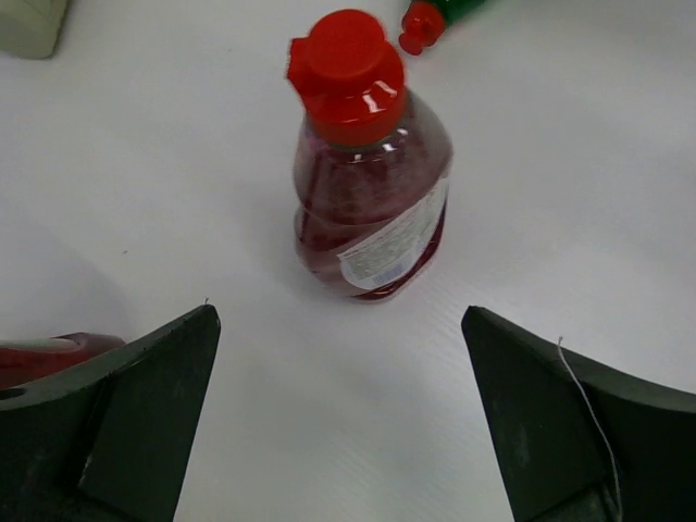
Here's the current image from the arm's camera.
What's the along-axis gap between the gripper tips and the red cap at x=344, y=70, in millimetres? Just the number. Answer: 22
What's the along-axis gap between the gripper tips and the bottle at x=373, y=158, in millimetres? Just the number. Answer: 26
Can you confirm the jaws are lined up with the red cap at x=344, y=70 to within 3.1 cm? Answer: no
